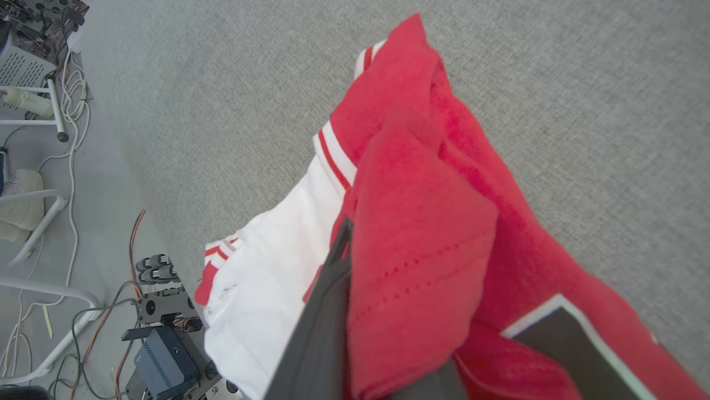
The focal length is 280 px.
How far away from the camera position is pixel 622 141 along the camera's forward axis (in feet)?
0.331

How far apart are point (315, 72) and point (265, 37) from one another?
0.054 m

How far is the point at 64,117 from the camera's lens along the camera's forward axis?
1.086 m

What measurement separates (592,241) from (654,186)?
0.097 feet

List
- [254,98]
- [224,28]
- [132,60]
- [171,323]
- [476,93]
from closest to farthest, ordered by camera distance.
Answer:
[476,93] → [254,98] → [224,28] → [132,60] → [171,323]

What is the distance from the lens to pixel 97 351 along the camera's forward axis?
820 mm

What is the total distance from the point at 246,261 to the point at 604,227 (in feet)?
0.528

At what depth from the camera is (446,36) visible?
13.2cm

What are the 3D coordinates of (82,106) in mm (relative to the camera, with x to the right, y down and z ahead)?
(-1087, -374, 1047)

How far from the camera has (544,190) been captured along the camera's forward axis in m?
0.109

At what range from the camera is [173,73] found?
0.224m

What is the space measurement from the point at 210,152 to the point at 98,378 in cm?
109.7

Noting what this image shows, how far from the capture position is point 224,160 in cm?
18.7

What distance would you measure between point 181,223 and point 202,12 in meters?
0.169

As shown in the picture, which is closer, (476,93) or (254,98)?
(476,93)

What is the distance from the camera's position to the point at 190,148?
0.206m

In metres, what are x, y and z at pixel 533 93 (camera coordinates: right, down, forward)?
(0.076, -0.045, 0.115)

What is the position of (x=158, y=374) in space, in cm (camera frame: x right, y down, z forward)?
(-32.1, 28.6, 43.6)

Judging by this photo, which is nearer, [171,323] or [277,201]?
[277,201]

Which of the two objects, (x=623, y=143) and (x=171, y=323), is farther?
(x=171, y=323)

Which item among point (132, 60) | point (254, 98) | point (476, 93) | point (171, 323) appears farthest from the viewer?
point (171, 323)

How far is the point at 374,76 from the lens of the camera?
109 millimetres

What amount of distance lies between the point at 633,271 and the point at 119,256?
1.082 metres
